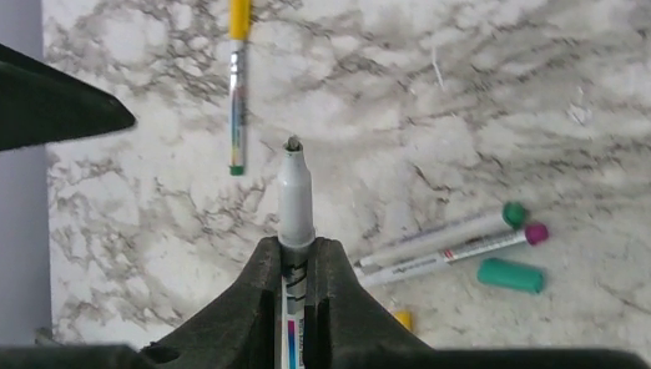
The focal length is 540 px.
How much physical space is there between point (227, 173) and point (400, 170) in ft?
0.529

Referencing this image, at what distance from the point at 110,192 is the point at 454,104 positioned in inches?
15.39

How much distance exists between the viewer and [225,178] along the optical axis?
1.396ft

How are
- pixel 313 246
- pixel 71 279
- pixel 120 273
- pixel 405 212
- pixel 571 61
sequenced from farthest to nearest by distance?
1. pixel 71 279
2. pixel 120 273
3. pixel 405 212
4. pixel 571 61
5. pixel 313 246

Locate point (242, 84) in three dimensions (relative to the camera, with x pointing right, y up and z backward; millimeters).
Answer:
(-62, 75, -403)

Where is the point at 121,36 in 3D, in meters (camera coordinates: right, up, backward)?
(-0.196, 0.142, -0.519)

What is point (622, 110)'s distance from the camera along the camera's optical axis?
0.238m

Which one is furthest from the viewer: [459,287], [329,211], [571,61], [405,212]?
[329,211]

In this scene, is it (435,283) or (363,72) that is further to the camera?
(363,72)

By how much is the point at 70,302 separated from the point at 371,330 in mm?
641

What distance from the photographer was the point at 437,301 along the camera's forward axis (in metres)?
0.306

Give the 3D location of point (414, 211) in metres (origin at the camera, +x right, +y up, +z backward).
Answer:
(0.052, -0.015, -0.312)

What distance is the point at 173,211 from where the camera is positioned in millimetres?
476

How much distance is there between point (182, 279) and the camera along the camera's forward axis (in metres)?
0.475

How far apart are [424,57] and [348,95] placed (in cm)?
5.7

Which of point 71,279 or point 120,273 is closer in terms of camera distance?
point 120,273

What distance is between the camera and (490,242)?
0.898 ft

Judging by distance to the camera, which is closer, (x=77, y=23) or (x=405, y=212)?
(x=405, y=212)

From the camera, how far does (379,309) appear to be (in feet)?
0.307

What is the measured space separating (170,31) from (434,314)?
323 mm

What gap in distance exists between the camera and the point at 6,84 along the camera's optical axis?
0.504 ft

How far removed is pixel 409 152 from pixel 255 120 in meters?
0.136

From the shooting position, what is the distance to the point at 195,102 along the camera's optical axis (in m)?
0.446
